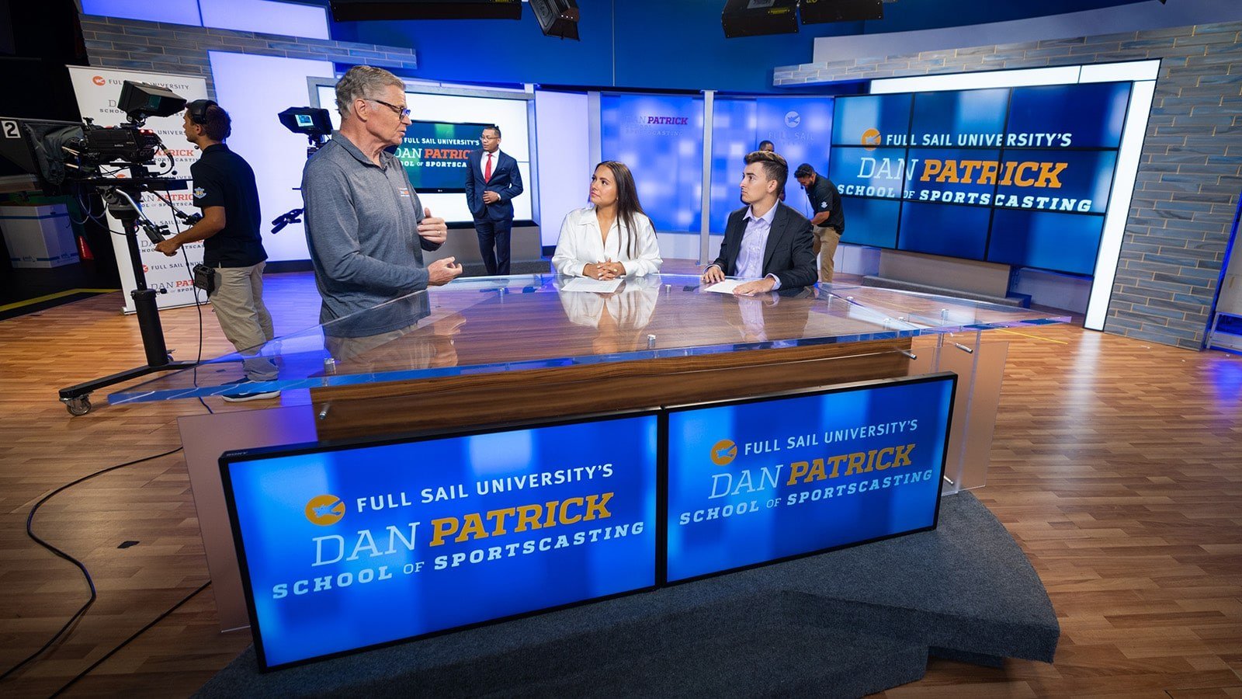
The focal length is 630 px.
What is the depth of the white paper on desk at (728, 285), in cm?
232.1
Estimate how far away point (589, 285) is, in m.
2.338
